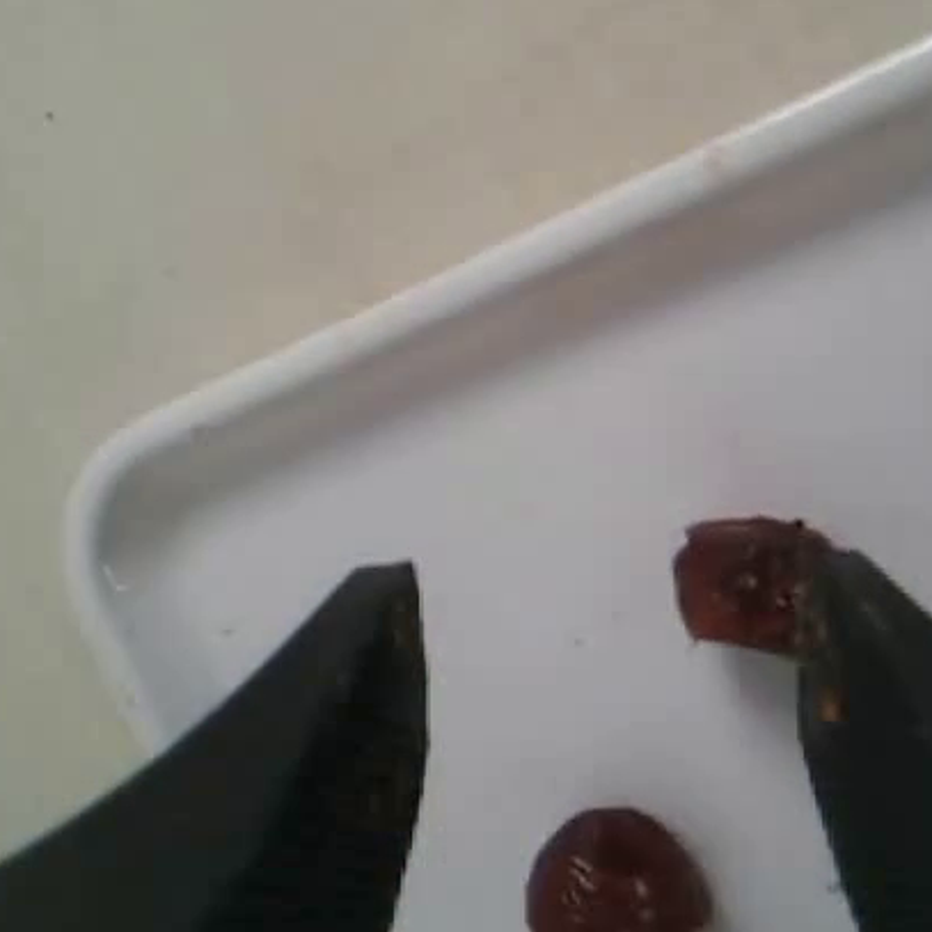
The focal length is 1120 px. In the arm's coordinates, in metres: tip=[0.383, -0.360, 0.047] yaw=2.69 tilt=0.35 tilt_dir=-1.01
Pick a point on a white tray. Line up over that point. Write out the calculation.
White tray: pixel (901, 317)
Where the gripper would land: (717, 474)
Error right in the image ≈ 0.027 m
Error up in the image ≈ 0.027 m
Image right, in the arm's axes = (cos(yaw), sin(yaw)) = (cos(2.69), sin(2.69)) = (-0.900, 0.436)
Image up, in the arm's axes = (-sin(yaw), cos(yaw)) = (-0.436, -0.900)
Move = error right * image right + error up * image up = 0.027 * (-0.900, 0.436) + 0.027 * (-0.436, -0.900) = (-0.036, -0.013) m
Goal = tip + move = (0.383, -0.360) + (-0.036, -0.013) = (0.347, -0.373) m
Distance to move = sqrt((-0.036)^2 + (-0.013)^2) = 0.038 m
Lined up before the move (within 0.02 m)? 0.038 >= 0.02, so no
